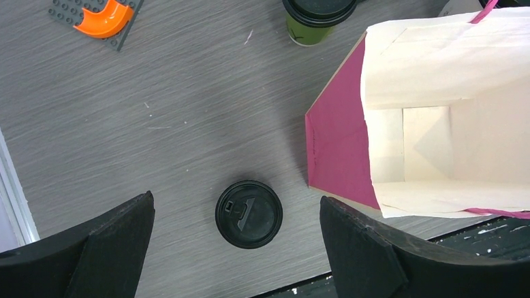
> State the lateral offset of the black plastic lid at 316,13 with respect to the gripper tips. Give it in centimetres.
right 8.5 cm
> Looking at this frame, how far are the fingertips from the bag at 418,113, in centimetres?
39.1 cm
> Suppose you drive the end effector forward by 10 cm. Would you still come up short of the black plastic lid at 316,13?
yes
